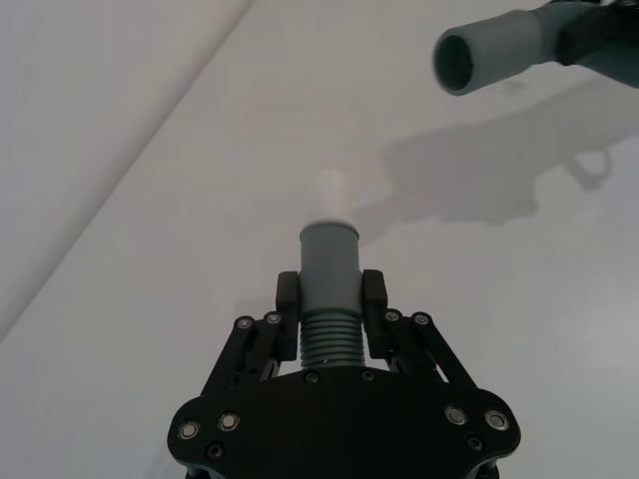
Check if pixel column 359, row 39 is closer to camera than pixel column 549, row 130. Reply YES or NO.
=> NO
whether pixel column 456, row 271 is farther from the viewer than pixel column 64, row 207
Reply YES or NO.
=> NO
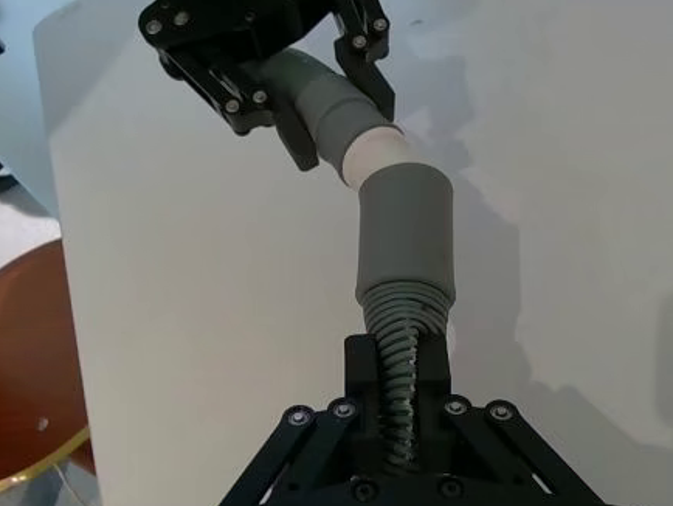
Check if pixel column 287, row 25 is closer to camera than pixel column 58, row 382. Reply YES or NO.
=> YES
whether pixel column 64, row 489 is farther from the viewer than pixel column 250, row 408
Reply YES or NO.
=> YES
